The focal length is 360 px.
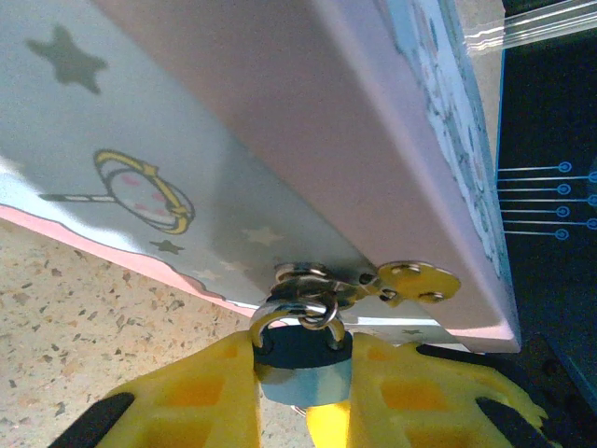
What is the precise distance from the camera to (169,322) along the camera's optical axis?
5.14 inches

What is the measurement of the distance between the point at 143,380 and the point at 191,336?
0.239 ft

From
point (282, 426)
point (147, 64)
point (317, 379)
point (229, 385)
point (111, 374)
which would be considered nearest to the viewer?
point (147, 64)

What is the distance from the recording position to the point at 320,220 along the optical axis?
0.066 metres

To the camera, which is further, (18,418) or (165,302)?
(165,302)

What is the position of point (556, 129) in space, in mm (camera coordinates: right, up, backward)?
(433, 158, -603)

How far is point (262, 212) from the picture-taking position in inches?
2.66

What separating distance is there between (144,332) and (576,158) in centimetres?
69.2

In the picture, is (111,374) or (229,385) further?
(111,374)

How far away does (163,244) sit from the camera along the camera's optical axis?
3.59 inches

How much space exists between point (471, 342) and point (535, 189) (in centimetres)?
60.2

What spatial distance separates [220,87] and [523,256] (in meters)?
0.680

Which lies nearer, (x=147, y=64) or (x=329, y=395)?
(x=147, y=64)

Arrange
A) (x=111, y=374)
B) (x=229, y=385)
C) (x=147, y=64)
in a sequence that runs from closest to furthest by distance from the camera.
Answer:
(x=147, y=64) < (x=229, y=385) < (x=111, y=374)

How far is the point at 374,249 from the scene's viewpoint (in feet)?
0.232

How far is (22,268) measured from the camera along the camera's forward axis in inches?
3.77

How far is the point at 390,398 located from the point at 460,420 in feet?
0.038

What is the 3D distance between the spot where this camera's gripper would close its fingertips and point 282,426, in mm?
113

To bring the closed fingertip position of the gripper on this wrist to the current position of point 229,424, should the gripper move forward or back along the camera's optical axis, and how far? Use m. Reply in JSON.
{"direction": "back", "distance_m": 0.037}

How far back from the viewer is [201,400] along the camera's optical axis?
0.068m

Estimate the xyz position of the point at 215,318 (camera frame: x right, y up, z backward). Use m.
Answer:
(-0.034, -0.039, -0.147)

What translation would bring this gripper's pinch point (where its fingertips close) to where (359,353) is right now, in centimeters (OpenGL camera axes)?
(1.2, 0.6, 1.4)

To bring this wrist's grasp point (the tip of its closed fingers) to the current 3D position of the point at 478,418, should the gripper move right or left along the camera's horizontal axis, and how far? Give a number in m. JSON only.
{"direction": "right", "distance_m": 0.027}

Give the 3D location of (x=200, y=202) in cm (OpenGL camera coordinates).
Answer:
(-1.9, 0.4, -6.9)

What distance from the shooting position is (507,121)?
2.141 ft

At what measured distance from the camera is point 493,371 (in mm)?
120
